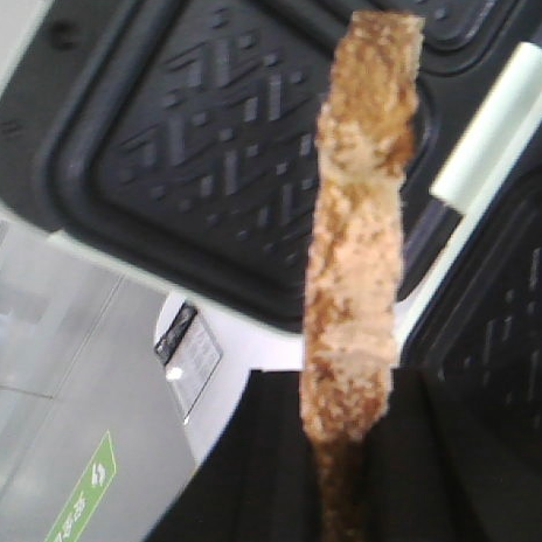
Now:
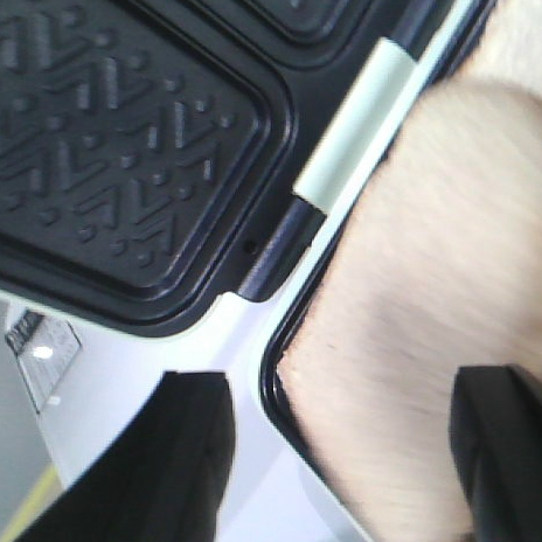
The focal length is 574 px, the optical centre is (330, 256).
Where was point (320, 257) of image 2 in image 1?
[459, 257]
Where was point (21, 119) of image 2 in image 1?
[199, 132]
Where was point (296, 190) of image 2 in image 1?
[433, 191]
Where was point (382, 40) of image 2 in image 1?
[522, 44]
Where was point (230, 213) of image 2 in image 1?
hidden
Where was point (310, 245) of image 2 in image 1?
[447, 247]
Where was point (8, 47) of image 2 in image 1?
[194, 69]
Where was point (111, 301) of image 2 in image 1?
[266, 296]
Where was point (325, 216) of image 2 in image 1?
[463, 218]
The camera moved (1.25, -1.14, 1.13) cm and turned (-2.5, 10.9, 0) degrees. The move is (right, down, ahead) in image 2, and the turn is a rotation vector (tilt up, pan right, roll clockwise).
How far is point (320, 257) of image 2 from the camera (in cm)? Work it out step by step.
In image 1: (459, 257)
Lens distortion: small
Corrected for the turn = (459, 257) rotated by (2.5, -10.9, 0) degrees = (348, 232)
Shift in x = 348 - 320 = 28 px
Pixels from centre = 348 - 330 = 18 px
Depth = (focal length * move right - pixels from centre * move ahead) / shift = (574 * 1.25 - 18 * 1.13) / 28 = (717.5 - 20.34) / 28 = 697.16 / 28 = 24.9 cm
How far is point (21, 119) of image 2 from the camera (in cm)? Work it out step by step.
In image 1: (199, 132)
Lens distortion: small
Corrected for the turn = (199, 132) rotated by (2.5, -10.9, 0) degrees = (75, 96)
Shift in x = 75 - 21 = 54 px
Pixels from centre = 75 - 330 = -255 px
Depth = (focal length * move right - pixels from centre * move ahead) / shift = (574 * 1.25 - (-255) * 1.13) / 54 = (717.5 - (-288.15)) / 54 = 1005.65 / 54 = 18.6 cm
